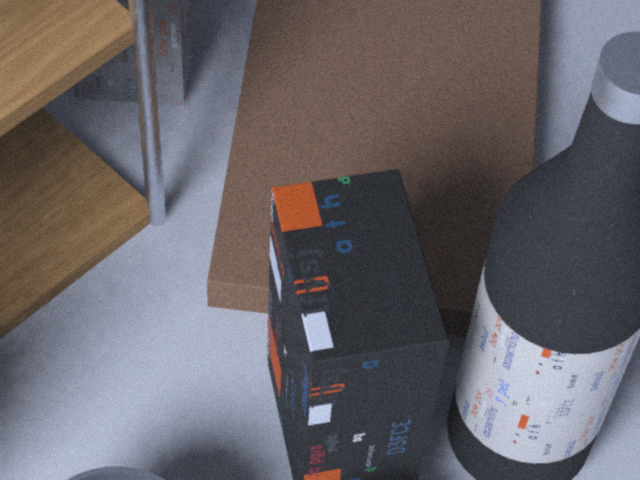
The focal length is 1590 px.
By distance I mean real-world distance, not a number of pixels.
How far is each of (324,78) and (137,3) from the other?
0.672 ft

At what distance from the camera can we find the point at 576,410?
735mm

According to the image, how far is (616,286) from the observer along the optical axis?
0.652 meters

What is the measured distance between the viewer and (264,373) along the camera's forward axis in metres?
0.846

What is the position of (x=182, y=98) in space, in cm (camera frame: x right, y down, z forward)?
(-8.1, -8.3, 93.4)

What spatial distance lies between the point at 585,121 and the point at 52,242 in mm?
366

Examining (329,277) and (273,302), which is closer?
(329,277)

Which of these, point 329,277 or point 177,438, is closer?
point 329,277

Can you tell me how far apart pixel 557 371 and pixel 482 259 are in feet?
0.541

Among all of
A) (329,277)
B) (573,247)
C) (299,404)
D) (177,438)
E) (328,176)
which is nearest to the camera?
(573,247)

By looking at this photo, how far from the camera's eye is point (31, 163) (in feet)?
2.955

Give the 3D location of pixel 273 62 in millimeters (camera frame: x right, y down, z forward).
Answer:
(-27, -103, 927)

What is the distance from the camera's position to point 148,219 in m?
0.890

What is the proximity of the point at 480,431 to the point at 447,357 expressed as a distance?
0.275 ft

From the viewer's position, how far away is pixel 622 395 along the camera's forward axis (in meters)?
0.848

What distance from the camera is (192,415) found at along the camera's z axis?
32.70 inches

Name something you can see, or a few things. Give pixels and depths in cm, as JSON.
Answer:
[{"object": "box", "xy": [352, 329], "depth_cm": 67.6}]

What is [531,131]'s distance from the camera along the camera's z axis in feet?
2.977
